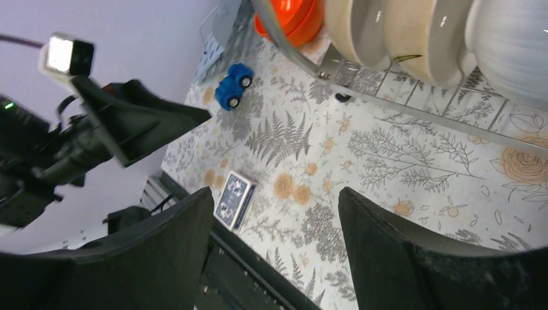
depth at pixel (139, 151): 0.298 meters
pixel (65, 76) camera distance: 0.304 meters
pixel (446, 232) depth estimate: 0.269 meters
